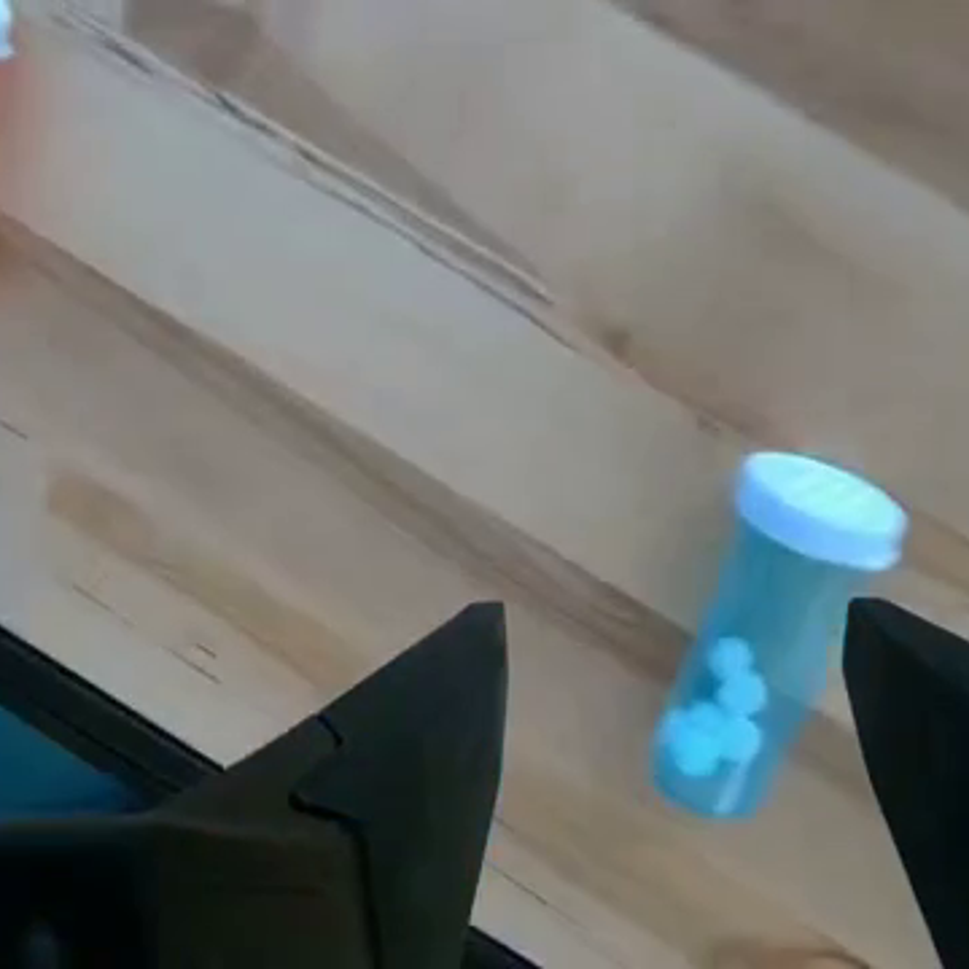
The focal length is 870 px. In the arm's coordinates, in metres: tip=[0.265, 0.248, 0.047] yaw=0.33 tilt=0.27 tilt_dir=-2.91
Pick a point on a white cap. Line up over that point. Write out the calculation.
White cap: at (814, 507)
Spot straight below the gripper: (733, 524)
Gap right in the image ≈ 0.013 m
Gap up in the image ≈ 0.005 m
Image right, in the arm's axes = (cos(yaw), sin(yaw)) = (cos(0.33), sin(0.33)) = (0.946, 0.324)
Image up, in the arm's axes = (-sin(yaw), cos(yaw)) = (-0.324, 0.946)
Move = gap right · image right + gap up · image up = 0.013 · (0.946, 0.324) + 0.005 · (-0.324, 0.946) = (0.011, 0.009) m
Target = tip + move = (0.265, 0.248) + (0.011, 0.009) = (0.276, 0.257) m
Length of the move = √(0.011² + 0.009²) = 0.014 m
Lined up before moving (within 0.02 m)? 0.014 < 0.02, so yes
